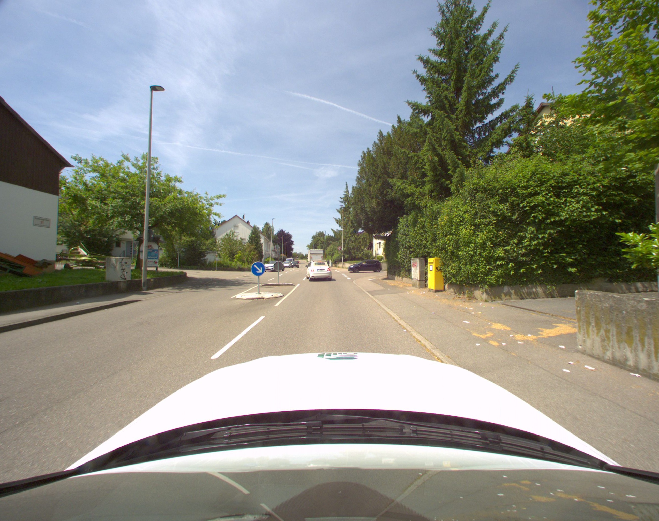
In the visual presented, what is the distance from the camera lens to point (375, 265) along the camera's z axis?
28.6 m

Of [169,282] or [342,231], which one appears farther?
[342,231]

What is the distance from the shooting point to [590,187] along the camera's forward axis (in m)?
6.99

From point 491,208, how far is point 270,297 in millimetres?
8319

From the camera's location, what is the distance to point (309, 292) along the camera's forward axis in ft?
37.4

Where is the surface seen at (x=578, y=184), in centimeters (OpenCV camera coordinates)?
(700, -212, 706)

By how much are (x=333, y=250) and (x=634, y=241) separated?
166ft

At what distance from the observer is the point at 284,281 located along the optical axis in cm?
1747

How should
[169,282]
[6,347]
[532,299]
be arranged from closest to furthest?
[6,347]
[532,299]
[169,282]

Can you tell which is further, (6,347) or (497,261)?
(497,261)

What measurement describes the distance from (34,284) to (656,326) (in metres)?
14.4

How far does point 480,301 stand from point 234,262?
3147 centimetres

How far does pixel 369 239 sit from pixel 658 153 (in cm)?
3877

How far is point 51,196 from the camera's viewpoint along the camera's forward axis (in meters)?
11.3

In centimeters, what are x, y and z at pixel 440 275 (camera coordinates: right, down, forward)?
(391, 59, 903)

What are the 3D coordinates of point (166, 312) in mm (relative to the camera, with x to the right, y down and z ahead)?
(-5099, 1598, 7516)

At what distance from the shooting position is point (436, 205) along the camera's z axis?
941 cm

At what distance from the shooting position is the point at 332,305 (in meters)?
8.19

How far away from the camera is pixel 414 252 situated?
11867 millimetres

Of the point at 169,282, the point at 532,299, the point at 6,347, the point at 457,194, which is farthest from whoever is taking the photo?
the point at 169,282

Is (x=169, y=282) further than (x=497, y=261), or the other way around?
(x=169, y=282)

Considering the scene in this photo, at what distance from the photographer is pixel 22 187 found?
10.2 meters

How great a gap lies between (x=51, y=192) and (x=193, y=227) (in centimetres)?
628
